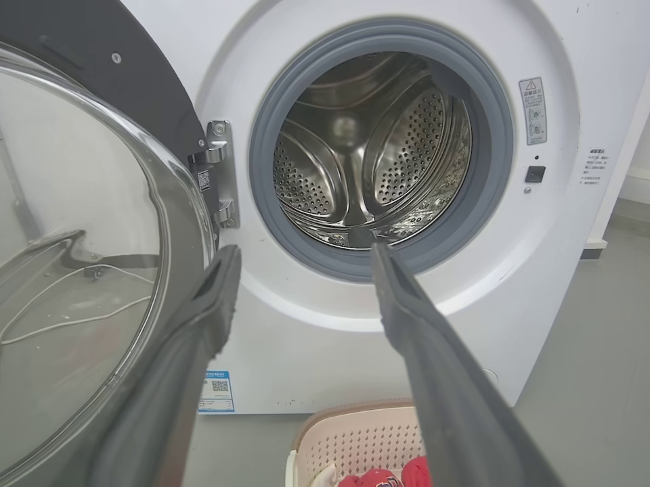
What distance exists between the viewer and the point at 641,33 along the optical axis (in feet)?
1.163

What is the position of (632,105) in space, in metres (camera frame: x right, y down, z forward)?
(0.368, -0.166, 0.390)

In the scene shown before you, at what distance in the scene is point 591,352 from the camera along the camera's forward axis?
826 mm

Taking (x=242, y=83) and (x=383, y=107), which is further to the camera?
(x=383, y=107)

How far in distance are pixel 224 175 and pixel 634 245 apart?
160.9 centimetres

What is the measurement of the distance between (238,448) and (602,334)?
93.8 centimetres

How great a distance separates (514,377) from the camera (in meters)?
0.611

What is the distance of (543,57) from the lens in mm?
376

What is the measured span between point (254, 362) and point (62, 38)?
49.2cm

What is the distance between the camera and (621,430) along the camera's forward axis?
0.645 meters

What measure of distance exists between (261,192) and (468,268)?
1.072 ft

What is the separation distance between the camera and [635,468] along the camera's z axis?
579 mm

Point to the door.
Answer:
[16, 258]

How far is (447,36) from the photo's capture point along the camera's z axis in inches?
14.22

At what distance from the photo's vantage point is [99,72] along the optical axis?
23.4cm

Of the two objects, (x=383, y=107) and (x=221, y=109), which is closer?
(x=221, y=109)

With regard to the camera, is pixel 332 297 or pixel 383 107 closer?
pixel 332 297

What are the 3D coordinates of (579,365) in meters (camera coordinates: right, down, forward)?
(0.596, 0.287, 0.789)
